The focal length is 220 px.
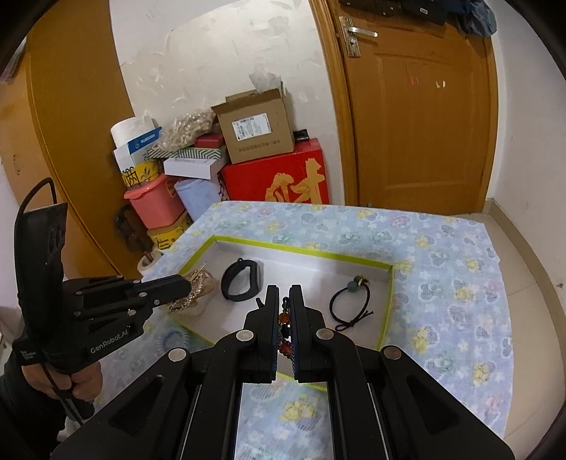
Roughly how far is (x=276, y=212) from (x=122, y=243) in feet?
2.514

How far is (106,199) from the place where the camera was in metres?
0.680

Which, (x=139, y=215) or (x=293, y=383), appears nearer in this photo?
(x=293, y=383)

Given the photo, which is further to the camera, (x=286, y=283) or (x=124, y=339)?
(x=286, y=283)

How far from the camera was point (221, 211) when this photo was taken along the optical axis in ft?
1.568

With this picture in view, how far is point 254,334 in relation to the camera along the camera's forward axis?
0.074 meters

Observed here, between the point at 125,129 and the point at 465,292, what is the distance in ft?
3.703

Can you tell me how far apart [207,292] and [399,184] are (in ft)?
3.182

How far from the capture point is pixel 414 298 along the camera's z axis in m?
0.218

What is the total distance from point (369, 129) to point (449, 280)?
75.5 cm

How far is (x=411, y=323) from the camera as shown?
196 millimetres

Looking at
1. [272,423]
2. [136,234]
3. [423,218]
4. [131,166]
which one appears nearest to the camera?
[272,423]

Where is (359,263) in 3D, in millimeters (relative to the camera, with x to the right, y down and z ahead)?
(93, 32, 247)

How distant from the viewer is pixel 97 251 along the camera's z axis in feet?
2.081

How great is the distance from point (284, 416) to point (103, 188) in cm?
97.4

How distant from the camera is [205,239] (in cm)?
40.7

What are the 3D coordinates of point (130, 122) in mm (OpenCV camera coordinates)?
(-647, -488, 662)

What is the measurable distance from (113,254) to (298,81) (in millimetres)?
1038

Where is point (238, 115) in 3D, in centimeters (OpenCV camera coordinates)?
(-15.4, -43.1, 67.1)

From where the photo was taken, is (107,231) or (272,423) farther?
(107,231)

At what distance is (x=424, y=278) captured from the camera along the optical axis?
0.232 metres

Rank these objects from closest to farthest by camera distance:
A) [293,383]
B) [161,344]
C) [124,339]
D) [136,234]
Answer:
[124,339], [293,383], [161,344], [136,234]

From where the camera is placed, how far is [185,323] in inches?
10.14
